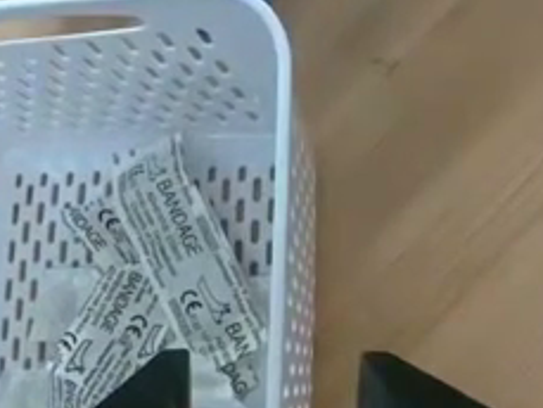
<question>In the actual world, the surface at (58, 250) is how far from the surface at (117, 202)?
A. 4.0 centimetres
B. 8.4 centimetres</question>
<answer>A</answer>
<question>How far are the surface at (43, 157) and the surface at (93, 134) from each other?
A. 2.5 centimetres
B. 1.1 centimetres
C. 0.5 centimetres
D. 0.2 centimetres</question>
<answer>A</answer>
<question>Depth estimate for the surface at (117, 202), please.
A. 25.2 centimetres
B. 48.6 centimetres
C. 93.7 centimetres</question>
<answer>A</answer>
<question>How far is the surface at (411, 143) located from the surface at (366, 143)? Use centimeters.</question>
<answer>1.4 centimetres.</answer>
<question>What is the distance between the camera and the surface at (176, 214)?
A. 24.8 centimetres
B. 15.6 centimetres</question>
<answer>A</answer>
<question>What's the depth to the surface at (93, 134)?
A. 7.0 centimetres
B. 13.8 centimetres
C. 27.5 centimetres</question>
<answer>C</answer>
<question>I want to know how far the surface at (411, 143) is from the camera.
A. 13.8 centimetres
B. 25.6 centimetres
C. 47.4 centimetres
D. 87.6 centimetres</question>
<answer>B</answer>
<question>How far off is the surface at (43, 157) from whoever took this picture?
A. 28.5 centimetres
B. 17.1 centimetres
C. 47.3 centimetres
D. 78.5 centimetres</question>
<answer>A</answer>
